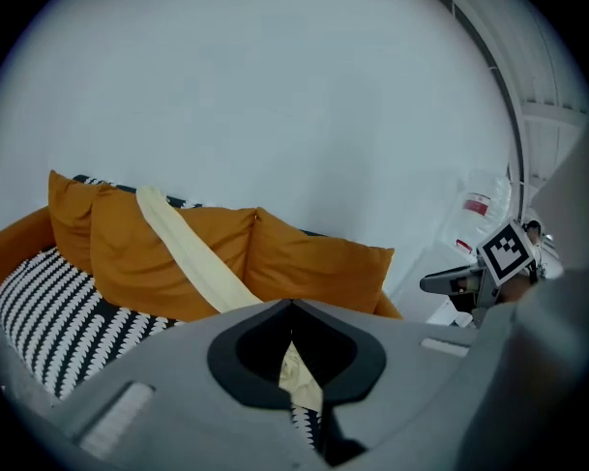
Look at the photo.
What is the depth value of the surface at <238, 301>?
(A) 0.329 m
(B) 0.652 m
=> (A)
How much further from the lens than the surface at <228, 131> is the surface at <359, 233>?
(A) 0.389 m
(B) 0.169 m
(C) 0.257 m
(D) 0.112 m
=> (C)
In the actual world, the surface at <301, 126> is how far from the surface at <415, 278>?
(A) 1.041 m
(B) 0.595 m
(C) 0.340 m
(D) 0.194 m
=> (A)
